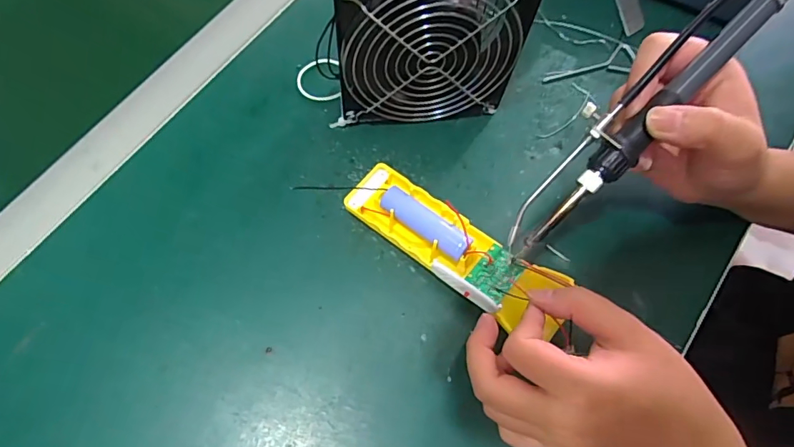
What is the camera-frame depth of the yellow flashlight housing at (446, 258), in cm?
30.0
